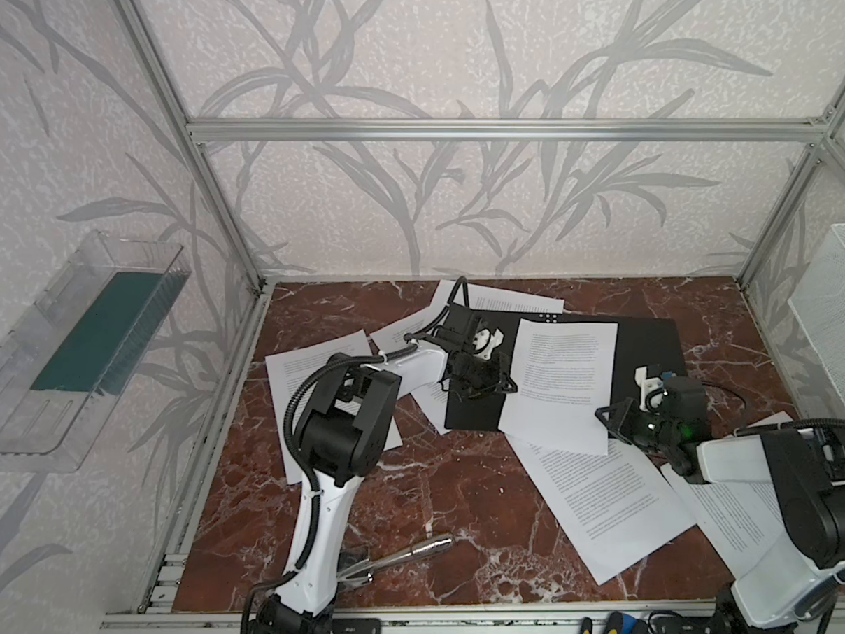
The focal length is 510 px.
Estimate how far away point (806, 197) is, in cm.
106.4
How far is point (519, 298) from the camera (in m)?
1.205
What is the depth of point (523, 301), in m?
1.198
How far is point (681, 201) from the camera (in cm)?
113.0
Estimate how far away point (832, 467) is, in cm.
54.8
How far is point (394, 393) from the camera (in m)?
0.618
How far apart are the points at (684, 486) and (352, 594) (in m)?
0.591
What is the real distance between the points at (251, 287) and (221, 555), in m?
0.640
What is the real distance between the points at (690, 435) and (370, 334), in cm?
67.3
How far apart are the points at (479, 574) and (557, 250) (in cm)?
72.6
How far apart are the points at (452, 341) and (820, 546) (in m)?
0.553
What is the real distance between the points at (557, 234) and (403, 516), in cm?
69.4
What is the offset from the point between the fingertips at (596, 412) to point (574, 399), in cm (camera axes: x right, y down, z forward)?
-3.4, -1.8, 3.7
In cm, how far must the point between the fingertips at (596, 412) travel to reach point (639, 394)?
10.5
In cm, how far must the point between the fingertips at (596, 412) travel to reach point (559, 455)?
10.8
